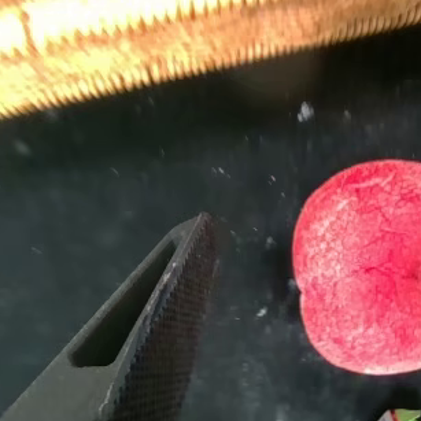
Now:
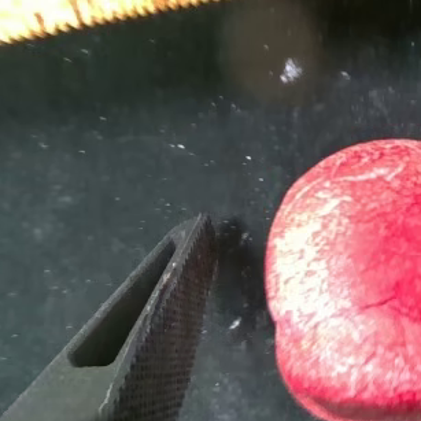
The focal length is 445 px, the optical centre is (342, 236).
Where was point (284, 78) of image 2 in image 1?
[300, 117]
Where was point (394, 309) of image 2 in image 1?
[388, 269]
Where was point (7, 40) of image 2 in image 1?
[94, 94]
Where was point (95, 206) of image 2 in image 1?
[153, 218]
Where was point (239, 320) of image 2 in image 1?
[265, 308]
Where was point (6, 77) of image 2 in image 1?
[90, 121]
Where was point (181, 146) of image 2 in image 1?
[221, 170]
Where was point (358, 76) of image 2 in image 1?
[356, 114]
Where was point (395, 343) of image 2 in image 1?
[390, 292]
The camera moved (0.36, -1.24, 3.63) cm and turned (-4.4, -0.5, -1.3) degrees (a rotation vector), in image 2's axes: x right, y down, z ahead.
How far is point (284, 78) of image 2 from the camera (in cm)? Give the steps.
In image 1: (300, 117)
Lens distortion: small
Without the rotation = (300, 117) rotated by (4.4, 0.5, 1.3) degrees = (306, 79)
Shift in x = 306 - 284 = 22 px
Pixels from centre = 306 - 342 = -36 px
Depth = (focal length × move right - pixels from centre × move ahead) / shift = (445 × 0.36 - (-36) × 3.63) / 22 = (160.2 - (-130.68)) / 22 = 290.88 / 22 = 13.2 cm
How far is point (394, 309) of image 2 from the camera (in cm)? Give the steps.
In image 1: (388, 269)
Lens distortion: small
Without the rotation = (388, 269) rotated by (4.4, 0.5, 1.3) degrees = (391, 236)
Shift in y = 236 - 309 = -73 px
Pixels from centre = 236 - 236 = 0 px
Depth = (focal length × move down - pixels from centre × move ahead) / shift = (445 × (-1.24) - 0 × 3.63) / (-73) = (-551.8 - 0) / (-73) = -551.8 / (-73) = 7.6 cm
